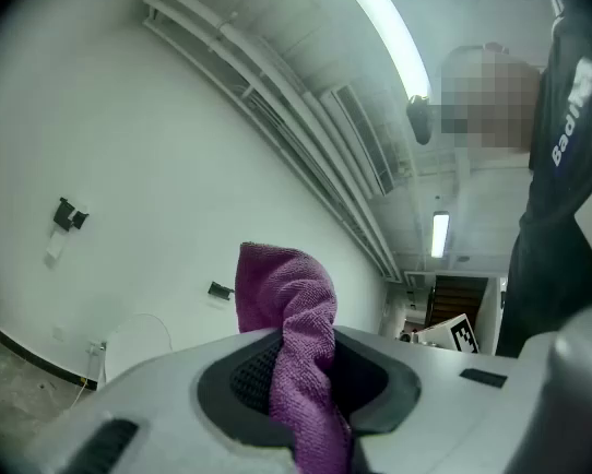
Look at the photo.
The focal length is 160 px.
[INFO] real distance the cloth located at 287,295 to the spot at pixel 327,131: 1.65 m
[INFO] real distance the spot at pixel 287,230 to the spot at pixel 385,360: 1.67 m
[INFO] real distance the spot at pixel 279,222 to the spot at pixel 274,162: 0.62 m
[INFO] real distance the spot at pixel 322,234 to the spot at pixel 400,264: 2.42 m
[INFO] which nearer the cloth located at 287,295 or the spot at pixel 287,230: The cloth located at 287,295
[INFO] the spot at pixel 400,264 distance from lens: 3.32 m
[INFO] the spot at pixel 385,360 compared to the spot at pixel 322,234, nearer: The spot at pixel 385,360
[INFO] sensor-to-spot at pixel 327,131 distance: 1.37 m
